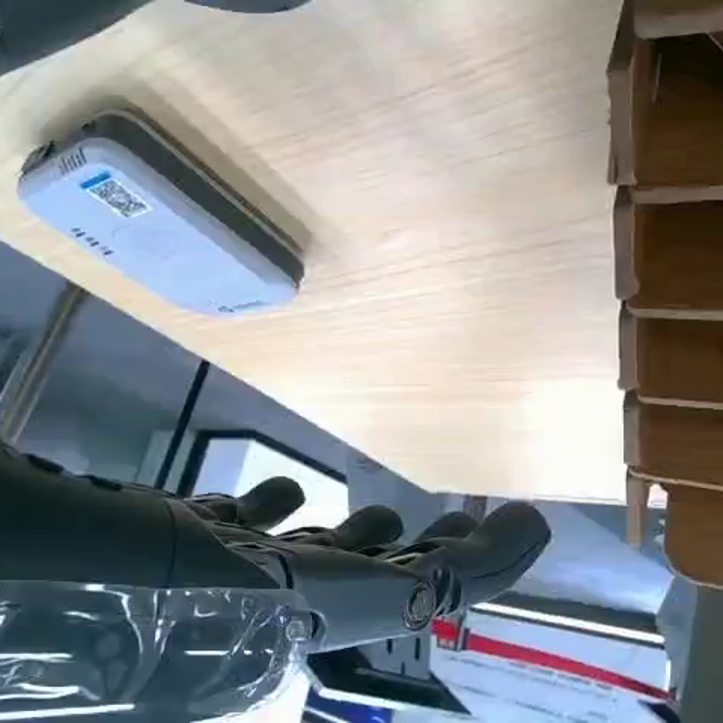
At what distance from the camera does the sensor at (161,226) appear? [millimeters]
~287 millimeters.
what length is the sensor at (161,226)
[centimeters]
~12.3 centimeters.
